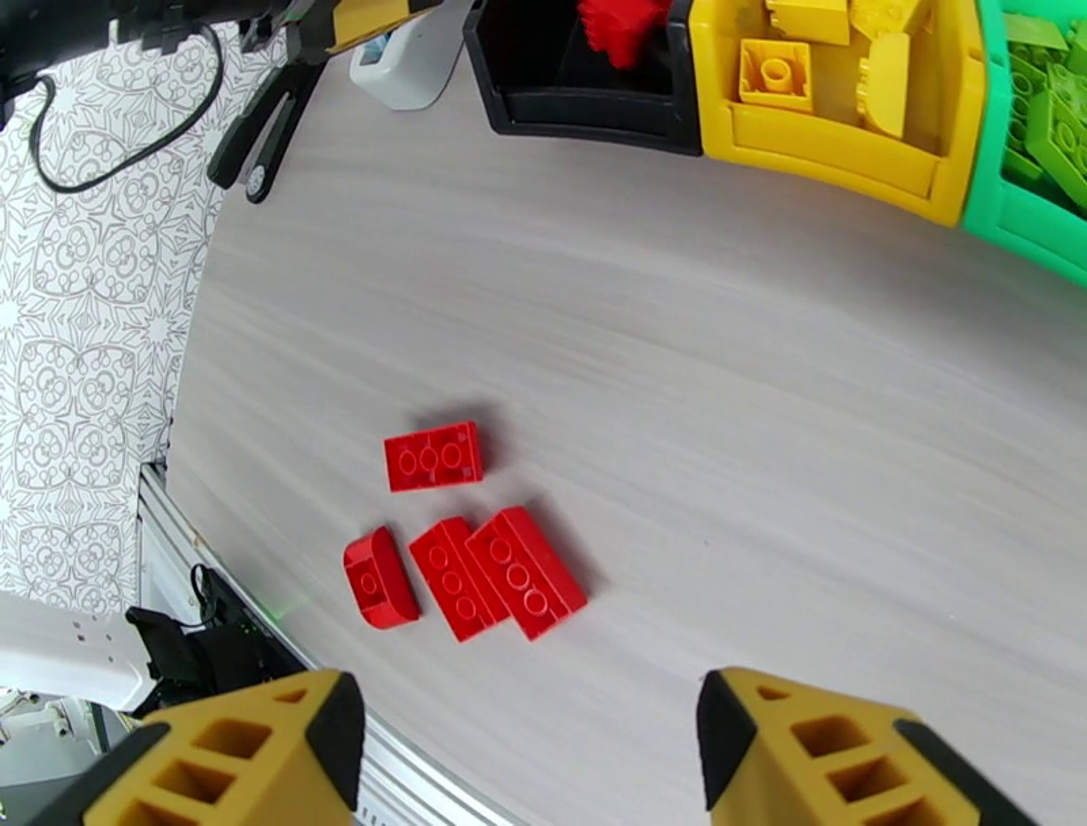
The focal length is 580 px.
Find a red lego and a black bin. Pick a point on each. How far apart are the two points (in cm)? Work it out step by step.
Red lego: at (522, 565), depth ≈ 28.1 cm
Black bin: at (518, 46), depth ≈ 25.6 cm
Difference in the image plane ≈ 27.0 cm
Depth difference = 28.1 − 25.6 = 2.5 cm
Distance = √(difference in the image plane² + depth difference²) = √(27.0² + 2.5²) = 27.1 cm
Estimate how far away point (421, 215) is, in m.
0.347
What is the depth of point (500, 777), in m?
0.313
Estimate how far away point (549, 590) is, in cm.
27.5
